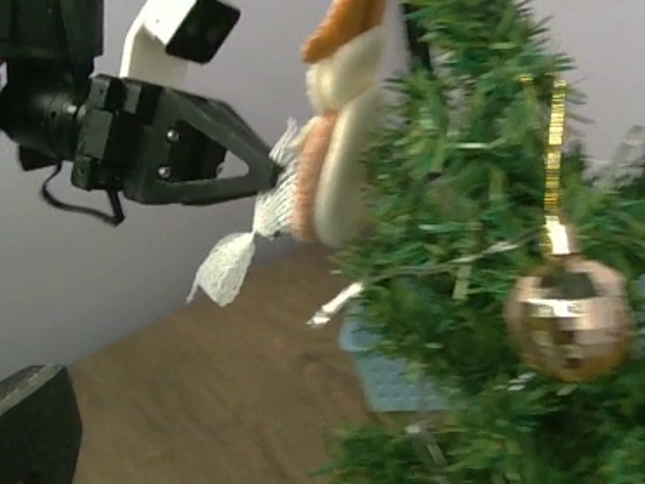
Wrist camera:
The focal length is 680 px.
Suppose the image is a map with north at the bottom. Is the tree north of the gold bauble? -> yes
If you crop this photo a little at a time from the top edge, which of the tree or the gold bauble gets cut off first? -> the gold bauble
